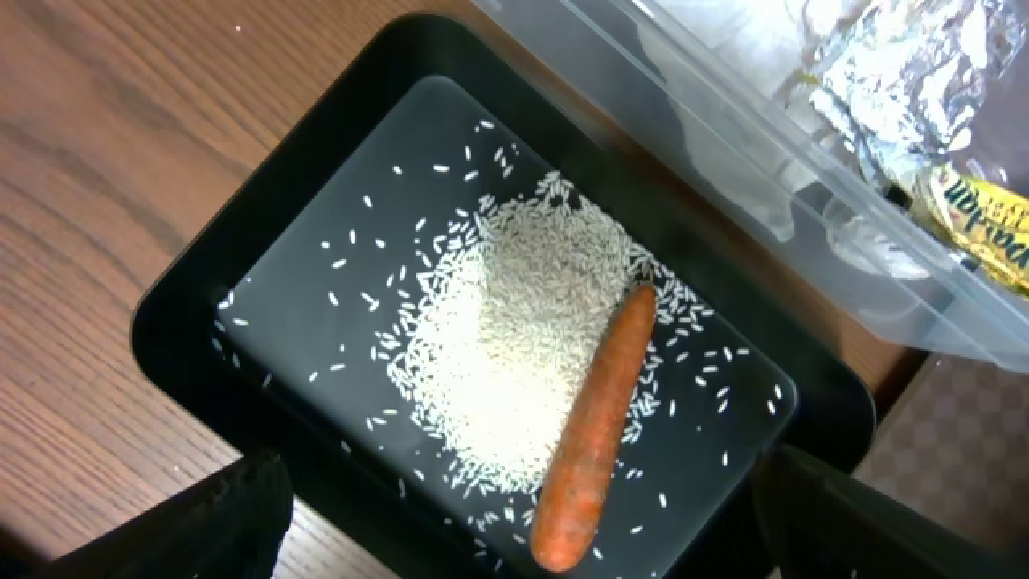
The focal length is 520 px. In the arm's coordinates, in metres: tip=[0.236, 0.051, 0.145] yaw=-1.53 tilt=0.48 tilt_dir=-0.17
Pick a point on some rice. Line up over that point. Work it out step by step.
Rice: pixel (515, 348)
Going straight down, the gripper lands at: (482, 365)
Offset right in the image ≈ 0.016 m
Offset up in the image ≈ 0.008 m
Image right, in the arm's axes = (cos(yaw), sin(yaw)) = (cos(-1.53), sin(-1.53)) = (0.041, -0.999)
Image up, in the arm's axes = (-sin(yaw), cos(yaw)) = (0.999, 0.041)
Move = offset right × image right + offset up × image up = 0.016 × (0.041, -0.999) + 0.008 × (0.999, 0.041) = (0.009, -0.016) m
New position = tip + move = (0.236, 0.051) + (0.009, -0.016) = (0.245, 0.035) m
Length of the move = √(0.009² + (-0.016)²) = 0.018 m
Lined up already (within 0.02 m)? 0.018 < 0.02, so yes
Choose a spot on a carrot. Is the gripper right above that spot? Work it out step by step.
Carrot: pixel (594, 433)
Going straight down, the gripper lands at: (482, 365)
Offset right in the image ≈ 0.049 m
Offset up in the image ≈ -0.026 m
Image right, in the arm's axes = (cos(yaw), sin(yaw)) = (cos(-1.53), sin(-1.53)) = (0.041, -0.999)
Image up, in the arm's axes = (-sin(yaw), cos(yaw)) = (0.999, 0.041)
Move = offset right × image right + offset up × image up = 0.049 × (0.041, -0.999) + (-0.026) × (0.999, 0.041) = (-0.024, -0.050) m
New position = tip + move = (0.236, 0.051) + (-0.024, -0.050) = (0.212, 0.001) m
Length of the move = √((-0.024)² + (-0.050)²) = 0.055 m
Lined up (within 0.02 m)? 0.055 ≥ 0.02, so no
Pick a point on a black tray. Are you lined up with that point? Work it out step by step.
Black tray: pixel (192, 306)
Going straight down, the gripper lands at: (482, 365)
Offset right in the image ≈ -0.126 m
Offset up in the image ≈ 0.027 m
Image right, in the arm's axes = (cos(yaw), sin(yaw)) = (cos(-1.53), sin(-1.53)) = (0.041, -0.999)
Image up, in the arm's axes = (-sin(yaw), cos(yaw)) = (0.999, 0.041)
Move = offset right × image right + offset up × image up = -0.126 × (0.041, -0.999) + 0.027 × (0.999, 0.041) = (0.022, 0.127) m
New position = tip + move = (0.236, 0.051) + (0.022, 0.127) = (0.258, 0.178) m
Length of the move = √(0.022² + 0.127²) = 0.129 m
Lined up (within 0.02 m)? 0.129 ≥ 0.02, so no
